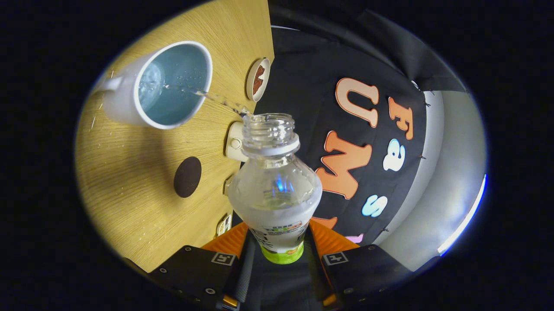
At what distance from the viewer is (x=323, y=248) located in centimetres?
8.5

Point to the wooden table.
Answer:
[130, 207]

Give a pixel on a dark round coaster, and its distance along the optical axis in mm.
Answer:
[187, 177], 288 mm

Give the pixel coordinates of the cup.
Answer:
(130, 108)

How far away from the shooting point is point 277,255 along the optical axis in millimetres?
126

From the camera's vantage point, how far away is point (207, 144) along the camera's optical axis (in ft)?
1.13

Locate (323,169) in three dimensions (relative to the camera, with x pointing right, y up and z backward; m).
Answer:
(0.213, -0.047, -0.699)

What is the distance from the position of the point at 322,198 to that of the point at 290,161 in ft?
2.37

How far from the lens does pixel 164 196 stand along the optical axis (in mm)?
207

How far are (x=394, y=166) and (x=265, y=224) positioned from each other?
40.08 inches

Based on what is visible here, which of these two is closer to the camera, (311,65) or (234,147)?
(234,147)

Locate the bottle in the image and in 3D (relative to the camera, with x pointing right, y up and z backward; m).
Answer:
(275, 190), at (-0.003, -0.019, -0.078)

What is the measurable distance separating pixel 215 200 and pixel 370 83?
1131 millimetres

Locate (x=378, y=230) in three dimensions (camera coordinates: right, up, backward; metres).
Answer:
(0.813, -0.668, -0.839)

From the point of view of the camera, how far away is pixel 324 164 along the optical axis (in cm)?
69.6

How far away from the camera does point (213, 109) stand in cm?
31.4

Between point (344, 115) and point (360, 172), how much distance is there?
376 millimetres

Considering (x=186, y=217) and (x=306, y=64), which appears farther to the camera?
(x=306, y=64)

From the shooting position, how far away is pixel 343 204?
0.75m

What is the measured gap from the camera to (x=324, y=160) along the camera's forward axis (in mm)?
693

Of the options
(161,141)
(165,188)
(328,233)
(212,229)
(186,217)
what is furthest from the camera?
(212,229)
